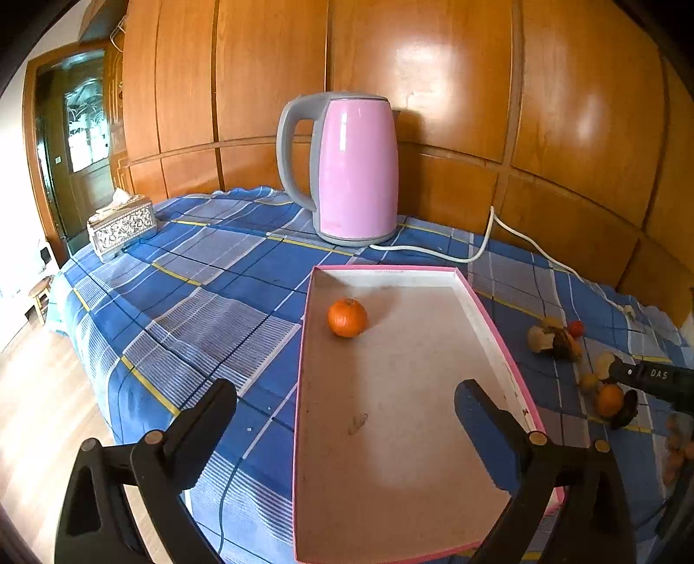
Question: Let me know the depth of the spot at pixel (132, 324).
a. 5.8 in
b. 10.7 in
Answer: b

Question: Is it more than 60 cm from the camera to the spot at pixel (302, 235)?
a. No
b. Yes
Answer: a

